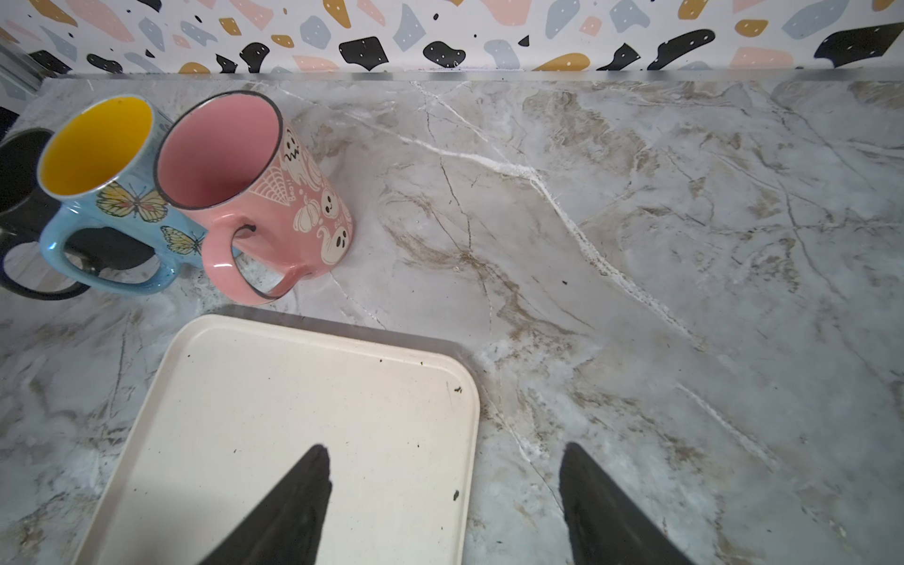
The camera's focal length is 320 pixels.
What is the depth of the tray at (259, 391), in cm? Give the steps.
True size ≈ 27.4 cm
Edge pixels: (127, 439), (475, 439)
Size in the image = 475 - 127 = 348 px
Depth = focal length · true size / size in the image = 320 · 27.4 / 348 = 25.2 cm
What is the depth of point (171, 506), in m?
0.240
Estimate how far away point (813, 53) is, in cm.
31.3
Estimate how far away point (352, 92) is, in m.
0.371
